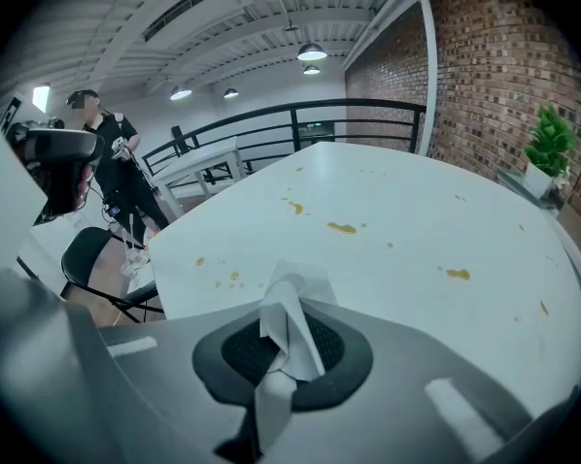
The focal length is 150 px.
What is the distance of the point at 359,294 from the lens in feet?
0.354

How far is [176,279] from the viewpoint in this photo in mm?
141

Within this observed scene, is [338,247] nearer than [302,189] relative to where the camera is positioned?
Yes

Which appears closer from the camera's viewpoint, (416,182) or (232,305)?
(232,305)

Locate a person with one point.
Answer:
(112, 172)

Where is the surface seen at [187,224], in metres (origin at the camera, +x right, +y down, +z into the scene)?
(-0.179, -0.011, 0.219)

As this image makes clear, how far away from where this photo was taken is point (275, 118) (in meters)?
4.462

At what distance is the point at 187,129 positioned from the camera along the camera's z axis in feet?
12.270

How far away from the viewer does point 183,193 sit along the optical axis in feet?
7.304

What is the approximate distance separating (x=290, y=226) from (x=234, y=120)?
1845 millimetres

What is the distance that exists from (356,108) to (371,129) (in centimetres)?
150.6

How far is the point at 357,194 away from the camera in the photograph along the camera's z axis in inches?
8.13

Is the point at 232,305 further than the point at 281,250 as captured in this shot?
No

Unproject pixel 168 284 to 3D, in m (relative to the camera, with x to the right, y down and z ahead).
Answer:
(-0.142, 0.064, 0.136)

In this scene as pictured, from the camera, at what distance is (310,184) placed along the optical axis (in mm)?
247

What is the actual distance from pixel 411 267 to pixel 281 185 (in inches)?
9.10

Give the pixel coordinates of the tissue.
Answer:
[290,313]

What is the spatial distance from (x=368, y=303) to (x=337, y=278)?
33mm

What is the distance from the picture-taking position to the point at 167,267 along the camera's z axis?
0.510 ft
